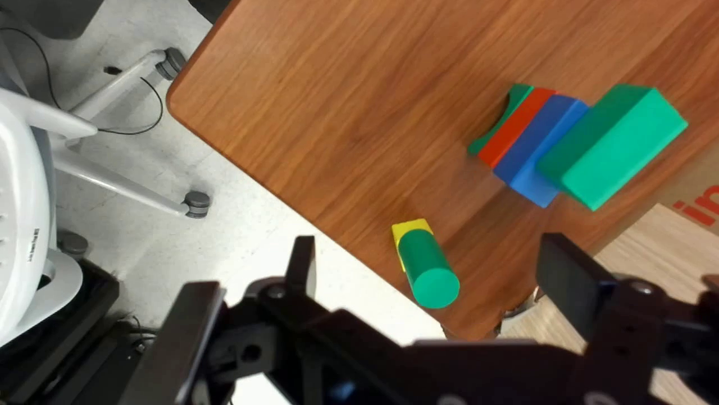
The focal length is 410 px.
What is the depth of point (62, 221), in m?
1.10
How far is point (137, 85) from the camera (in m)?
0.99
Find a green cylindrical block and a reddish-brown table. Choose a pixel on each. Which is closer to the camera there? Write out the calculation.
Green cylindrical block: pixel (429, 270), depth ≈ 24.9 cm
Reddish-brown table: pixel (337, 112), depth ≈ 30.3 cm
Comparison: 24.9 < 30.3
Answer: green cylindrical block
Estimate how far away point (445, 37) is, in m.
0.29
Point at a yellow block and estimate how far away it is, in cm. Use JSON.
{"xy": [409, 226], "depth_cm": 32.5}
